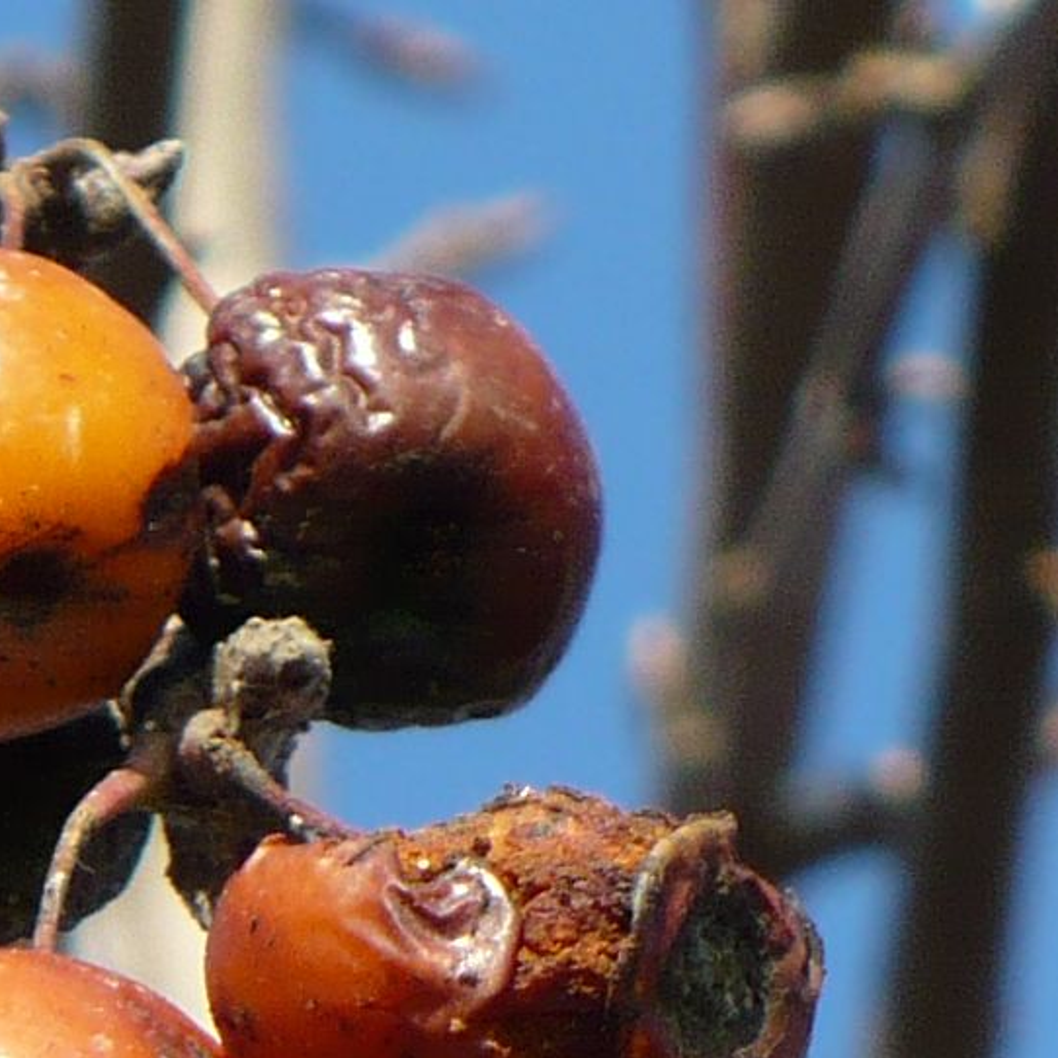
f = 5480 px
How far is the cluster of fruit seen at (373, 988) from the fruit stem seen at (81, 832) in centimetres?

1.0 centimeters.

